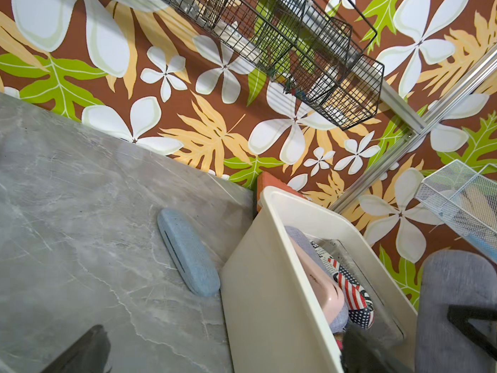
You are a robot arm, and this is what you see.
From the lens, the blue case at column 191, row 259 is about 14 in away.
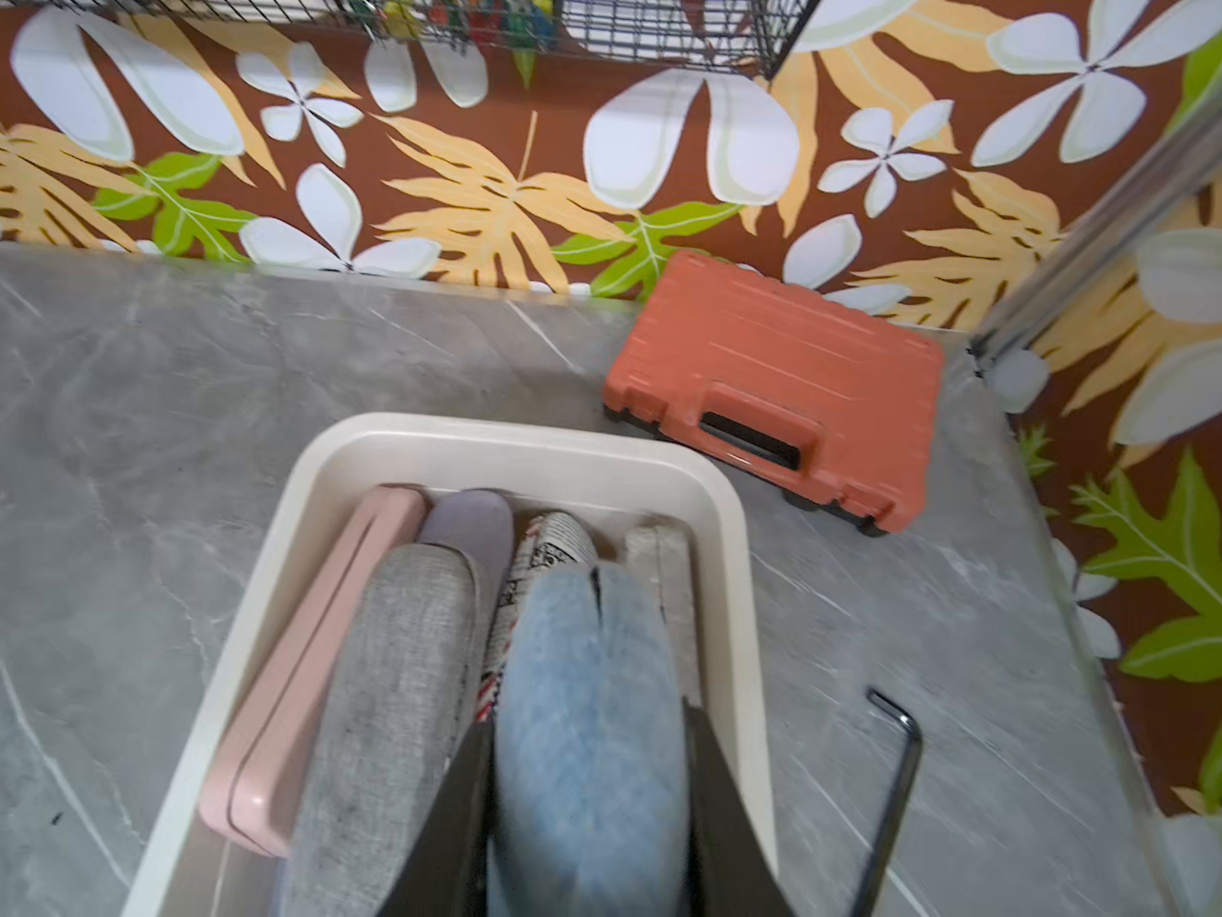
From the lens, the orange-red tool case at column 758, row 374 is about 18 in away.
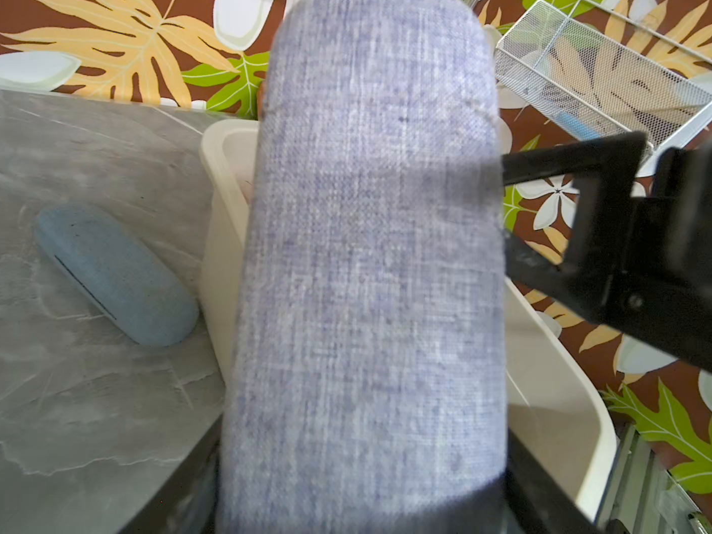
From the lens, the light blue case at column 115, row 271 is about 11 in away.
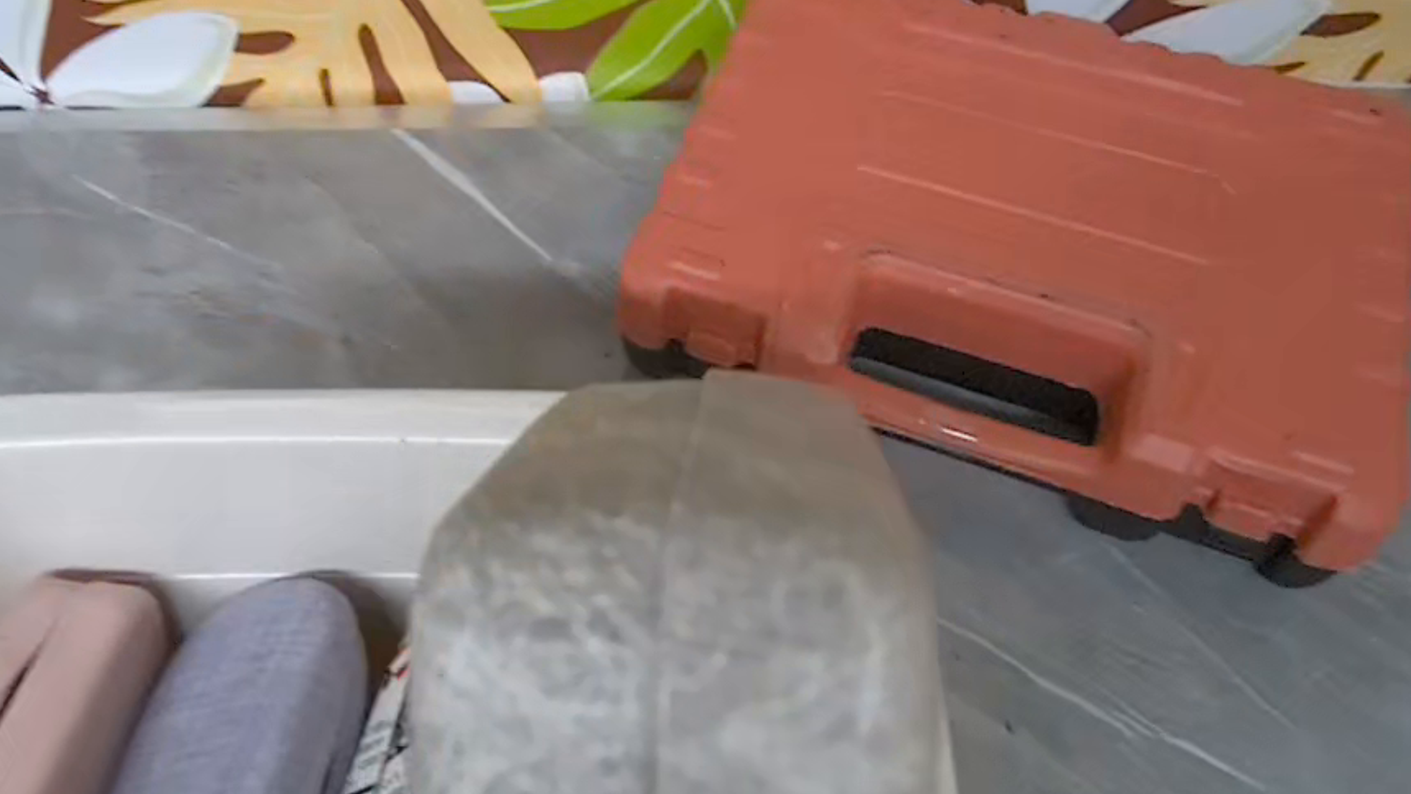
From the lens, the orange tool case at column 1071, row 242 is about 16 in away.
